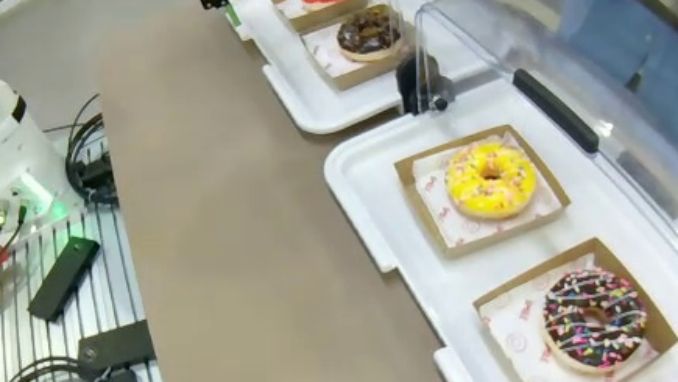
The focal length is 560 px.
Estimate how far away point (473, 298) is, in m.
0.512
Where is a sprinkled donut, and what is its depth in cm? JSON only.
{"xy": [594, 315], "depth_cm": 43.5}
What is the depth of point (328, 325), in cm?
53.6
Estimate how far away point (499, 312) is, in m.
0.492
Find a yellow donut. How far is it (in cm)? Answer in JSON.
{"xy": [491, 178], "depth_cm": 55.9}
